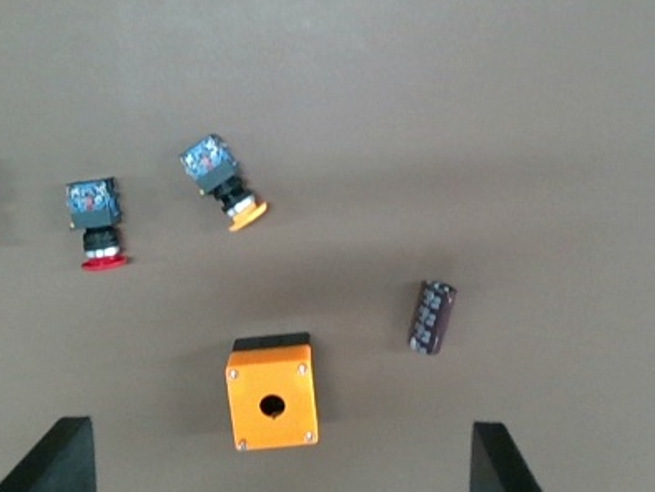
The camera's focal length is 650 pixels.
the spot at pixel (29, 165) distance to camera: 558mm
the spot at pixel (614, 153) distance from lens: 565mm
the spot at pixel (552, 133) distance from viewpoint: 559mm
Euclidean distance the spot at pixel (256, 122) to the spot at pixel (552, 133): 260mm
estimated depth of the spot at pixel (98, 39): 531mm
